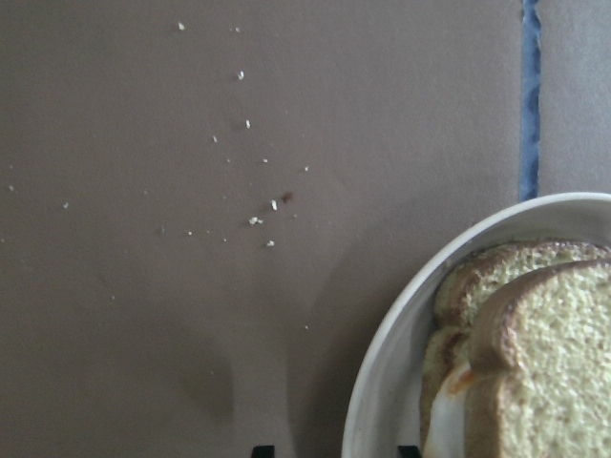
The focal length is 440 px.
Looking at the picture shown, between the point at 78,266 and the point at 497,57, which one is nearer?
the point at 78,266

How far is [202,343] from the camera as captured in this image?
0.559ft

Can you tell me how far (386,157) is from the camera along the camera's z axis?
185 millimetres

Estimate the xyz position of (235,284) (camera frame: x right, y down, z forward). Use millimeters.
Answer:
(-27, 21, 173)

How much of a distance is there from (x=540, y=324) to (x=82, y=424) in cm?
16.2

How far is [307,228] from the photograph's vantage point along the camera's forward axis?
0.178 meters

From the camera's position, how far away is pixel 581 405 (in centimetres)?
13.5

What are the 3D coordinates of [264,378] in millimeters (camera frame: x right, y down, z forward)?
(-16, 58, 175)

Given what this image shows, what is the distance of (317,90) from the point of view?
0.587ft

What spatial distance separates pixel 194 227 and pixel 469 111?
0.126 metres

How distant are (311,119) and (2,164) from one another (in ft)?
0.374

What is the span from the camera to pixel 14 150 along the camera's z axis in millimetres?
157

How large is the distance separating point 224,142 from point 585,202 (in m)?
0.154

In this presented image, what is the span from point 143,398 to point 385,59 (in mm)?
165

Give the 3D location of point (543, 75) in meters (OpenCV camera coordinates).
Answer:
(0.107, -0.070, 0.200)

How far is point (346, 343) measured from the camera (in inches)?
7.15

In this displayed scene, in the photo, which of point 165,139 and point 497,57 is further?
point 497,57

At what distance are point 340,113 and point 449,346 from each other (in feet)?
0.327

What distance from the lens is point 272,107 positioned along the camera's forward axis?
175mm

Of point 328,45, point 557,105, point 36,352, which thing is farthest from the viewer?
point 557,105

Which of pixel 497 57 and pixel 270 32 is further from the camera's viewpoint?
pixel 497 57

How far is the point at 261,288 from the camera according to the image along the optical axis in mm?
175

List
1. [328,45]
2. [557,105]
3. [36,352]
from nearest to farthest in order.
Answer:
[36,352], [328,45], [557,105]
